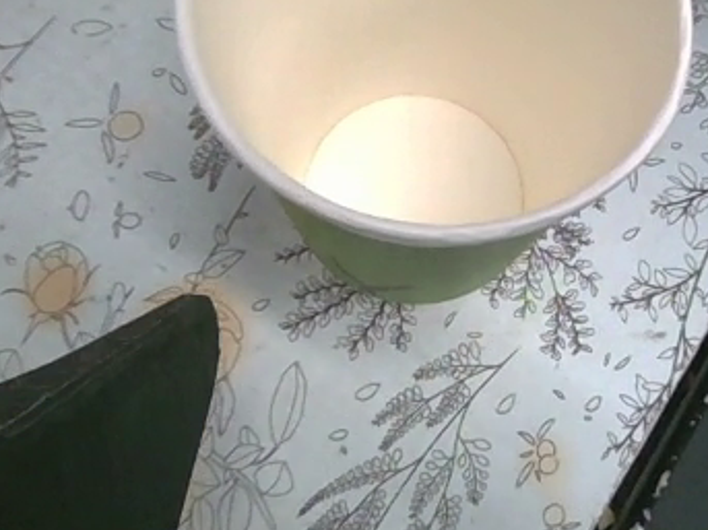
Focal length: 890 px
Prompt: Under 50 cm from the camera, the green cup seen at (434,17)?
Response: yes

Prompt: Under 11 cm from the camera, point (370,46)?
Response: no

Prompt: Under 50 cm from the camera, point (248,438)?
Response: yes

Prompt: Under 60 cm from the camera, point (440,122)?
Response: yes

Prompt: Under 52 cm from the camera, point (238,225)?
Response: yes

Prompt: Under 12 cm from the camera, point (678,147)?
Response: no

